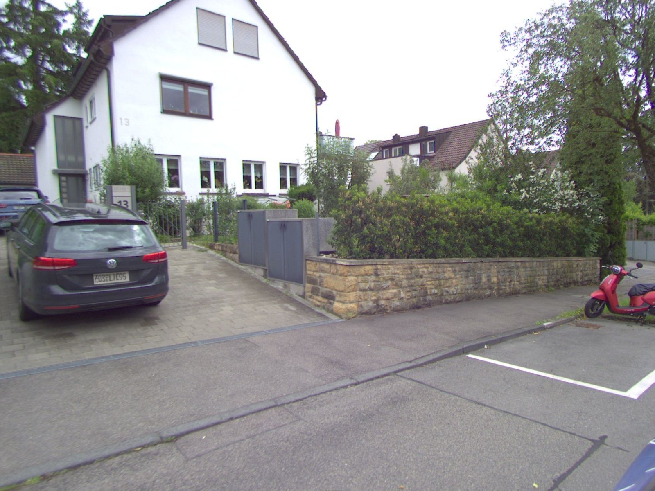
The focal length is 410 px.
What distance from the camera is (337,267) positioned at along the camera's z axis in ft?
23.0

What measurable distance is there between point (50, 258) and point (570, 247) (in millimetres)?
13751

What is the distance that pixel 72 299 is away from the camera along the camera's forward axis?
16.2 ft

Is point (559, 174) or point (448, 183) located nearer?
point (559, 174)

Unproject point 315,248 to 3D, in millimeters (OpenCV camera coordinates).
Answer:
(-234, 53, 7859)

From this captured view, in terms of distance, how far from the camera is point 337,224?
25.1 ft

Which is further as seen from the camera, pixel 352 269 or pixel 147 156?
pixel 147 156

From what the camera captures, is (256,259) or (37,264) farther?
(256,259)

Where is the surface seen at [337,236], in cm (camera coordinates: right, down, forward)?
(20, -17, 766)

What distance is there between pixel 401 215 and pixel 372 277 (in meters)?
1.56

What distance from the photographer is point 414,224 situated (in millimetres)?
8301

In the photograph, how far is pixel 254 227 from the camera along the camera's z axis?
9.16 metres

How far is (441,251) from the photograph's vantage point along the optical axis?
8631mm

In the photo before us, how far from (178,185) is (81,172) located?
21.6ft

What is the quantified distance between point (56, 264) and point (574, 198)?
51.8 feet

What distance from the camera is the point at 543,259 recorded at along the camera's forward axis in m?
11.4

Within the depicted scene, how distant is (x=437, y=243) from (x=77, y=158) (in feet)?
60.8

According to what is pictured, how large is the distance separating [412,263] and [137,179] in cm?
879

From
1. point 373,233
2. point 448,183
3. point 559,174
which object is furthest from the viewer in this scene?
point 448,183

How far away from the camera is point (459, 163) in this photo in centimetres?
3052

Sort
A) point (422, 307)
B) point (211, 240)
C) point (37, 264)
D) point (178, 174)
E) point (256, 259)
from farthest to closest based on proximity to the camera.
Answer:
1. point (178, 174)
2. point (211, 240)
3. point (256, 259)
4. point (422, 307)
5. point (37, 264)

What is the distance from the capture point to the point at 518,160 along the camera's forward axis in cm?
1728

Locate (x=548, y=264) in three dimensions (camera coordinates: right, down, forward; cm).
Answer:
(641, 55, 1160)
